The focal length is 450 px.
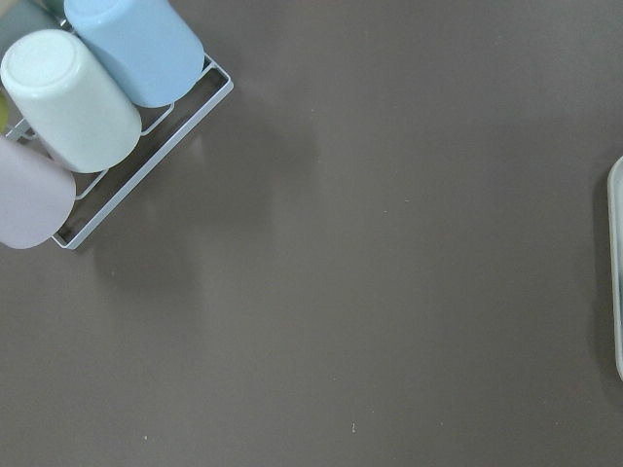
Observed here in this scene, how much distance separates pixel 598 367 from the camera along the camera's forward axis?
1.275 ft

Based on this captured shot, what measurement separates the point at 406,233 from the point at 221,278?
0.581ft

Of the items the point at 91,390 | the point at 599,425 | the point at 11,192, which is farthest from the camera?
the point at 91,390

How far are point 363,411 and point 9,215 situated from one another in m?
0.320

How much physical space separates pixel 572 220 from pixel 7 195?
45.8 cm

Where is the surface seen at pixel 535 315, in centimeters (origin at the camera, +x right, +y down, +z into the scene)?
(19.7, 7.0, 39.9)

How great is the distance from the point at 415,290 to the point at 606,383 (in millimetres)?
179

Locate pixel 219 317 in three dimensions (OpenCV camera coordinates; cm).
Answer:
(-8.6, 7.5, 41.9)

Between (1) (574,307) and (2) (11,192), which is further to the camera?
(1) (574,307)

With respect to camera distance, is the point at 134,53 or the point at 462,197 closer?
the point at 134,53

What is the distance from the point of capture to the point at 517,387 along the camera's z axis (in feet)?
1.284

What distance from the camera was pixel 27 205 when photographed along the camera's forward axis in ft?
1.076

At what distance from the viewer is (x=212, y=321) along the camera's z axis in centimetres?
41.9

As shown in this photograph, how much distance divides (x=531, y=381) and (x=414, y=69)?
1.004 feet

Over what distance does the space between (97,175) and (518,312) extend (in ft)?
1.368

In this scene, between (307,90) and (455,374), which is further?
(307,90)

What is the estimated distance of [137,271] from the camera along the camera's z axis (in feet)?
1.416

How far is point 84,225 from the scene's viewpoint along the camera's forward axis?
1.453ft

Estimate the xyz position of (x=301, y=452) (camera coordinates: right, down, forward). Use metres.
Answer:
(-0.009, 0.190, 0.397)

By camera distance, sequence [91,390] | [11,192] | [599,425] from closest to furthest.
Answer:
[11,192] < [599,425] < [91,390]

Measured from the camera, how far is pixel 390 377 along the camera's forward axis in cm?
40.0

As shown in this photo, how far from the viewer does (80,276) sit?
0.435 meters

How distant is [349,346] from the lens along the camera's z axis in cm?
40.7
